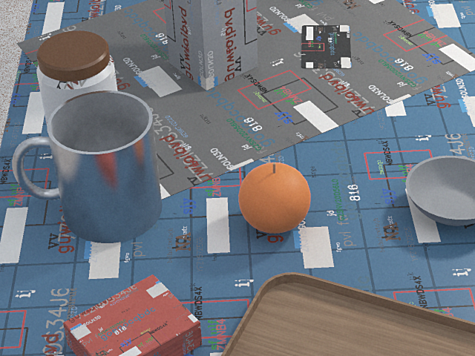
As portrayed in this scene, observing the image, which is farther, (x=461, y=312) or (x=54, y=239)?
(x=54, y=239)

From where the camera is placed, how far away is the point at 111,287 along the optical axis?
2.835 ft

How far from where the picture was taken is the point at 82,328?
0.793 metres

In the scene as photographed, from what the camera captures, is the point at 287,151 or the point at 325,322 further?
the point at 287,151

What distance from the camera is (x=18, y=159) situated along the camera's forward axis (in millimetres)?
885

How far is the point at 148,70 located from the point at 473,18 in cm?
37.6

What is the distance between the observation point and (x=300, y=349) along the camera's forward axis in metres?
0.802

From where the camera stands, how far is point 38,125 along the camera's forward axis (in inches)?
40.95

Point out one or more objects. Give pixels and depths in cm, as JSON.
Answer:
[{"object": "card", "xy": [326, 47], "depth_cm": 113.1}, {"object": "mug", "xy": [102, 179], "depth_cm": 85.6}]

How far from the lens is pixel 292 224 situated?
883mm

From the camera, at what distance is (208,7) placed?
101.6 centimetres

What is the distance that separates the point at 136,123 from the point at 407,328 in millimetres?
299

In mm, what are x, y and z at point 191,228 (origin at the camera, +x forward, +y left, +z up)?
(916, 41, -45)

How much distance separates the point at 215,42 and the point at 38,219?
0.867 feet

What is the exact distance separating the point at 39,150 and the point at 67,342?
0.259 metres

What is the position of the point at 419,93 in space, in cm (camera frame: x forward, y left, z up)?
(106.1, -18.9, 8.7)

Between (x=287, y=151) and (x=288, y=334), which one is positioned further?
(x=287, y=151)

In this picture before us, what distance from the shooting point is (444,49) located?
1.121 m
